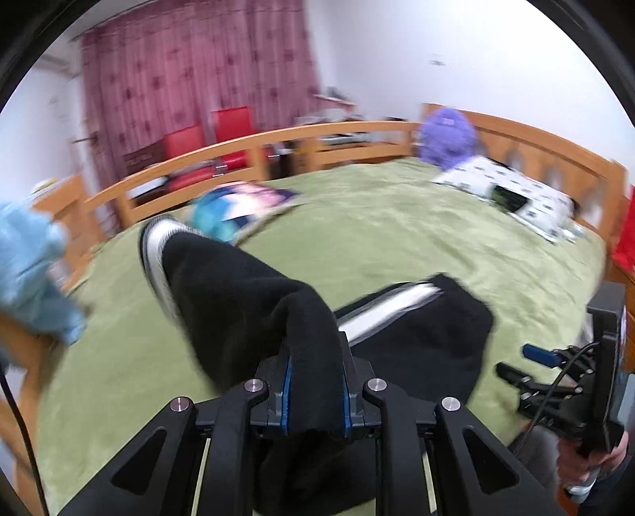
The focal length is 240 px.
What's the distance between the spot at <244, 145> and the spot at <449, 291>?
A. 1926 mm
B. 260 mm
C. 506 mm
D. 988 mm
D
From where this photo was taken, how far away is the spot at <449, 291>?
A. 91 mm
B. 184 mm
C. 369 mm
C
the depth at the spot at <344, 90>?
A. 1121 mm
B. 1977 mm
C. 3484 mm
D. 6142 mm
B
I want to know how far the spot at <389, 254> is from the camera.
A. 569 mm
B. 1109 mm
A
